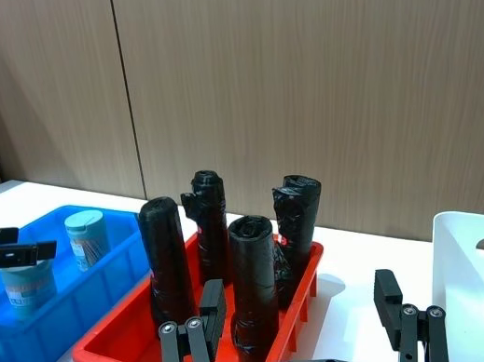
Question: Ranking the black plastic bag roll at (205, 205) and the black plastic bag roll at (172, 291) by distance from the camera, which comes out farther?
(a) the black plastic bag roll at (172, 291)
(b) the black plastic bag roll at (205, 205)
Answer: (b)

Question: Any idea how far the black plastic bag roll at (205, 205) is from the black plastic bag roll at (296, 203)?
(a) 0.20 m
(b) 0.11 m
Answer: (b)

